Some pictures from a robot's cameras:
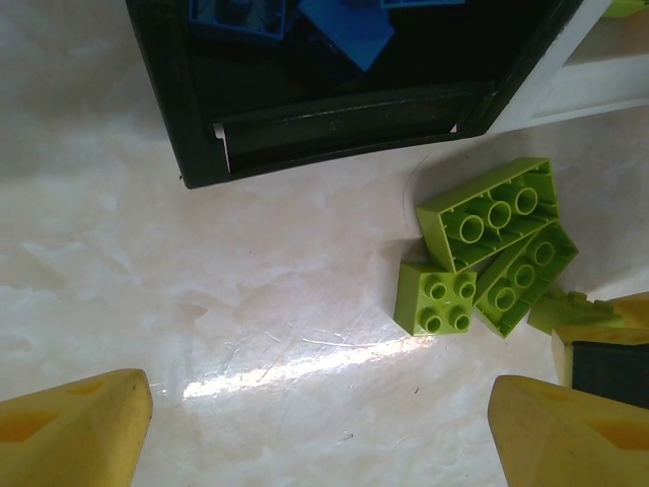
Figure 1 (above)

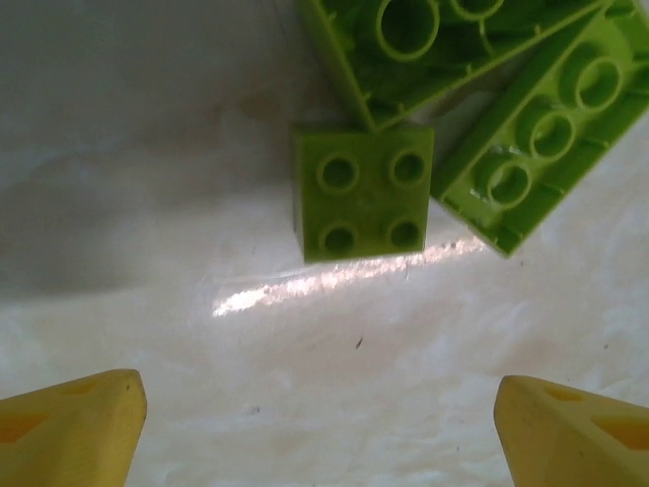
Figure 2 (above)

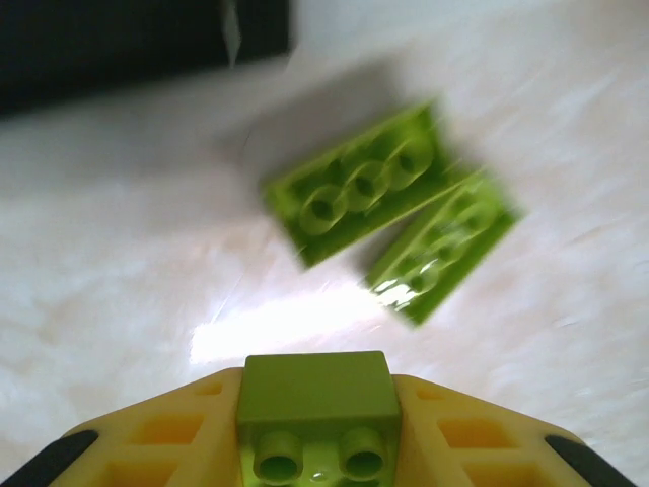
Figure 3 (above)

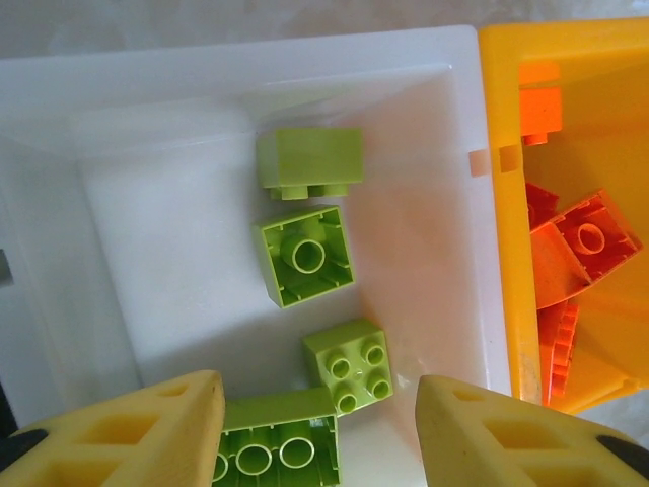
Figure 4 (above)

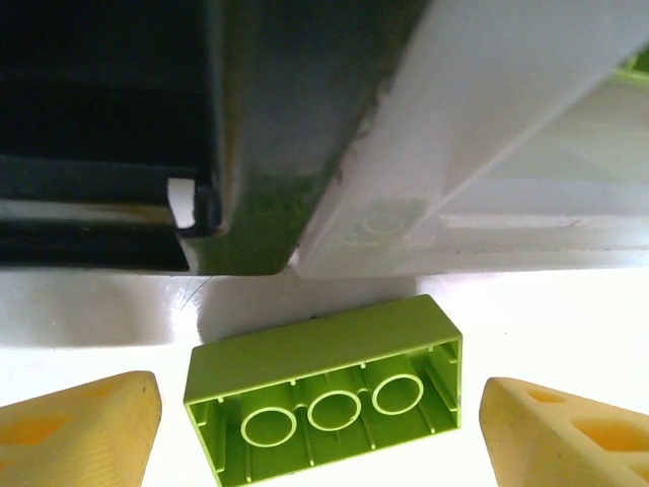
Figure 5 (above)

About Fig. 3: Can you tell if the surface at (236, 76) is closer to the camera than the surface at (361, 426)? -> No
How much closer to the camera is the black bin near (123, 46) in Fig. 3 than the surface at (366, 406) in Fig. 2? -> 2.7 cm
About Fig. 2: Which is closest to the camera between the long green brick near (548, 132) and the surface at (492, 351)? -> The long green brick near (548, 132)
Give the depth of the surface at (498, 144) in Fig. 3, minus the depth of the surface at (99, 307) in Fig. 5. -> 6.7 cm
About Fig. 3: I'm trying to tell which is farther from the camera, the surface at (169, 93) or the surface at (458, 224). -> The surface at (458, 224)
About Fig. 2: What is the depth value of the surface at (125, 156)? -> 9.9 cm
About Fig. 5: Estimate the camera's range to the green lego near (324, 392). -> 9.2 cm
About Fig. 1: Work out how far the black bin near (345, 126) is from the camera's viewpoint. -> 13.7 cm
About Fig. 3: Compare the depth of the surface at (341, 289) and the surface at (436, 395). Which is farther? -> The surface at (341, 289)
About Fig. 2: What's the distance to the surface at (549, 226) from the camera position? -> 13.1 cm
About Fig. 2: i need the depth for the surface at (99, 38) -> 8.8 cm
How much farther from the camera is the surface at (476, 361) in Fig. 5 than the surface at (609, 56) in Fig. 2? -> 2.9 cm
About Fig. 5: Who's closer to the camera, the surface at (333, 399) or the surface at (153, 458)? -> The surface at (333, 399)
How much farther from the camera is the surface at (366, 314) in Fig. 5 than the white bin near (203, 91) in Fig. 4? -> 2.1 cm
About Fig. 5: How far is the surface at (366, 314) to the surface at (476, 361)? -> 4.9 cm
